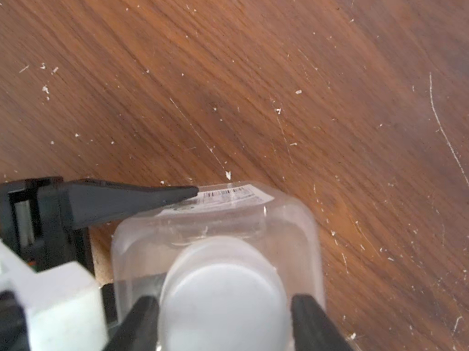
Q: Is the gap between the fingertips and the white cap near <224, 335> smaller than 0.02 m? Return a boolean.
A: True
